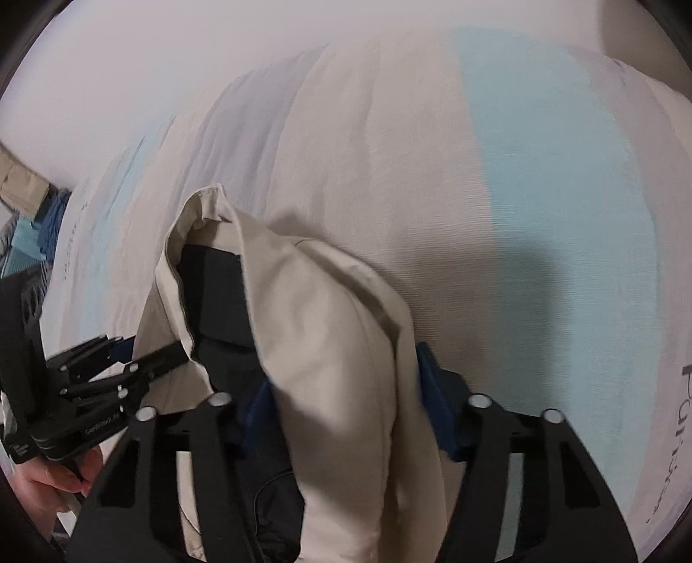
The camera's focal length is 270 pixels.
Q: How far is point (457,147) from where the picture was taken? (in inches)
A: approx. 5.6 inches
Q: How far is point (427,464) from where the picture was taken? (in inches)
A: approx. 3.7 inches
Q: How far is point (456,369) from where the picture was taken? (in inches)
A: approx. 4.5 inches
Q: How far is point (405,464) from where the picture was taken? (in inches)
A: approx. 3.8 inches
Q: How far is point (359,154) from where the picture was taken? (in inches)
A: approx. 6.3 inches
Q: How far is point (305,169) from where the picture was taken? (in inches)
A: approx. 6.7 inches
